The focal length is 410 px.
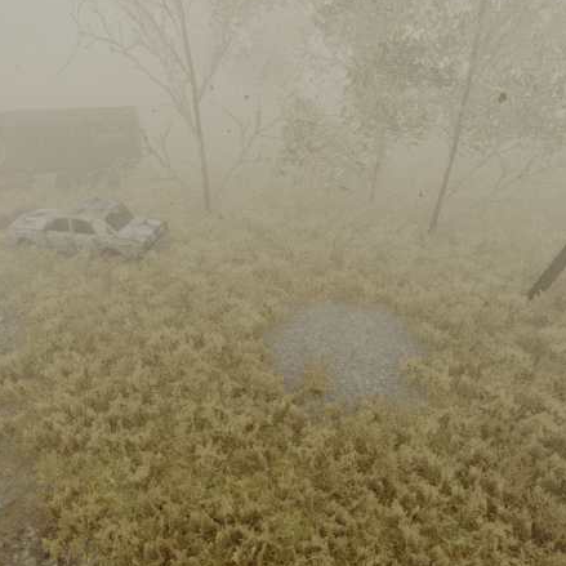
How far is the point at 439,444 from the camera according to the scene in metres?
6.79

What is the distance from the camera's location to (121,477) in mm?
6011

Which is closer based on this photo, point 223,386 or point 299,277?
point 223,386

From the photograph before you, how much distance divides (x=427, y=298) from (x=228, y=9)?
367 inches

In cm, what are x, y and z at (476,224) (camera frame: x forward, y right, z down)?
(1258, 564, -165)

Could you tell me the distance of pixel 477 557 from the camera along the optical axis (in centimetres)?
501

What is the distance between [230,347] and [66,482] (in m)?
3.74

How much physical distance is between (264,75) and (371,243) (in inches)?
355

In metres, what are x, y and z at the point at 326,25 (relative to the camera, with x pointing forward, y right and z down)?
(10.33, 1.00, -6.08)

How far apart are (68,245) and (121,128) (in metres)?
5.52

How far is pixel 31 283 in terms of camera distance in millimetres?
9809

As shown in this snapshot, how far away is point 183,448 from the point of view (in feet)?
20.9

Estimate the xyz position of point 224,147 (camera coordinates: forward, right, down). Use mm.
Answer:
(19961, -2815, -6350)

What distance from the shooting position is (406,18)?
30.9 feet

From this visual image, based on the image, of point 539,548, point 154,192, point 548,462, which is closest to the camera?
point 539,548

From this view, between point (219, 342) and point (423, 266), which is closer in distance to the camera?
point (219, 342)

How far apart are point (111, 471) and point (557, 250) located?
12.2 meters

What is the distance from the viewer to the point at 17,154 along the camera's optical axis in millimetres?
14244

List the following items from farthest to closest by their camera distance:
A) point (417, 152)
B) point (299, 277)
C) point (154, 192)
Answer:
point (417, 152) > point (154, 192) > point (299, 277)

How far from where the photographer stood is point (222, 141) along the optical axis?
2068cm

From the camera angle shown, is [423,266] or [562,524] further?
[423,266]
